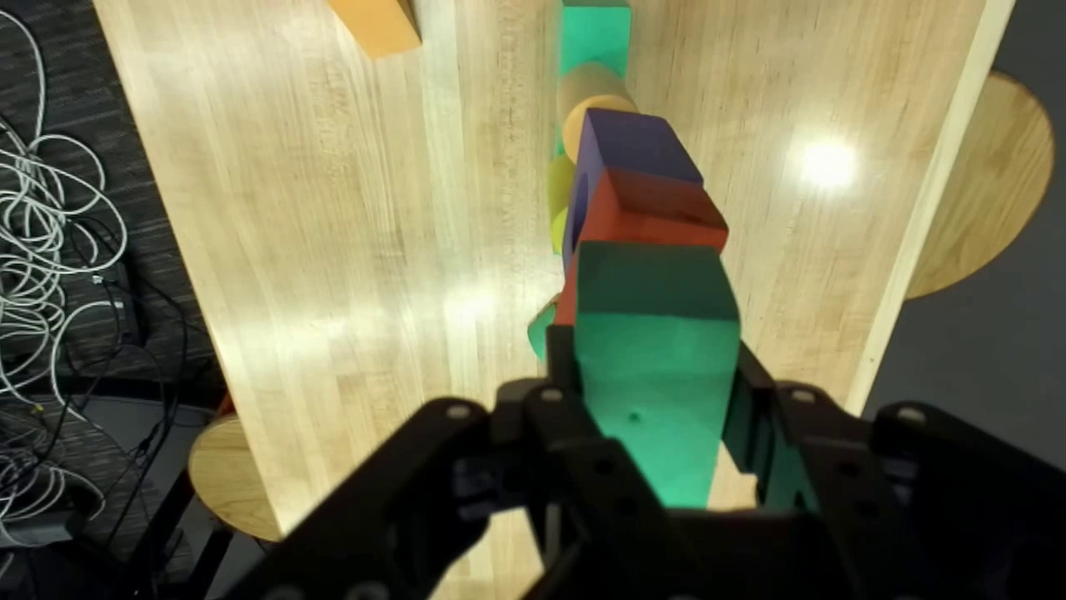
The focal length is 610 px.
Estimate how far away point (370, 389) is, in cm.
56.6
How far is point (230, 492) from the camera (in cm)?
110.5
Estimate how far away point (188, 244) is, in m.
0.487
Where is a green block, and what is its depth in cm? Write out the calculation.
Pixel: (656, 326)
Endpoints: (580, 371), (732, 378)
Apparent size = sqrt((732 - 580)**2 + (378 - 371)**2) = 152 px
True size ~ 3.6 cm
Distance = focal length * true size / apparent size = 610 * 3.6 / 152 = 14.4 cm
